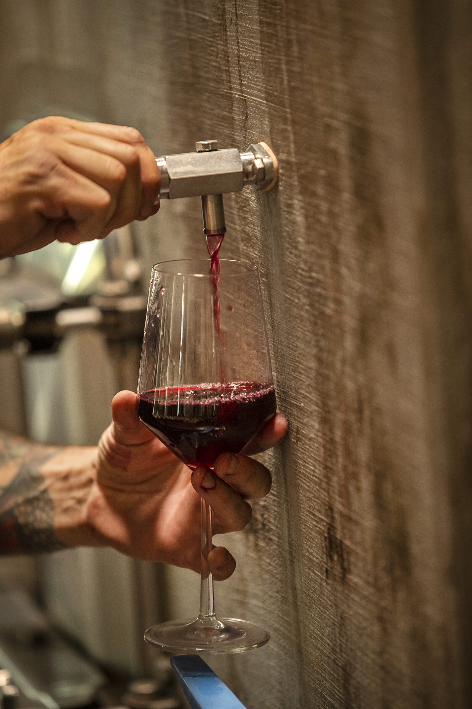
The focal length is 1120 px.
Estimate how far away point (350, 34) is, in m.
0.569
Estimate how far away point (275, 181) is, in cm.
69.1
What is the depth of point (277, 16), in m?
0.653
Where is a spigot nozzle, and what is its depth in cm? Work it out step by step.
Location: (211, 199)
Edges: (206, 140), (215, 234)
Span in pixels = √((215 − 206)² + (234 − 140)²) = 94 px
Real span ≈ 5.8 cm
Distance = focal length × real span ÷ span in pixels = 1120 × 5.8 ÷ 94 = 69.1 cm
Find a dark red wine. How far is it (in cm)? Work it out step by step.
Location: (207, 418)
Edges: (143, 423), (275, 410)
Span in pixels = √((275 − 143)² + (423 − 410)²) = 133 px
Real span ≈ 7.8 cm
Distance = focal length × real span ÷ span in pixels = 1120 × 7.8 ÷ 133 = 65.7 cm
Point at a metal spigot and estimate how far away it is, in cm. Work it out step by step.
Location: (216, 176)
Edges: (161, 186), (277, 166)
Span in pixels = √((277 − 161)² + (186 − 166)²) = 118 px
Real span ≈ 7.1 cm
Distance = focal length × real span ÷ span in pixels = 1120 × 7.1 ÷ 118 = 67.4 cm
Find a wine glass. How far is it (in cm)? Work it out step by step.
Location: (206, 403)
Edges: (203, 259), (206, 650)
Span in pixels = √((206 − 203)² + (650 − 259)²) = 391 px
Real span ≈ 23.3 cm
Distance = focal length × real span ÷ span in pixels = 1120 × 23.3 ÷ 391 = 66.7 cm
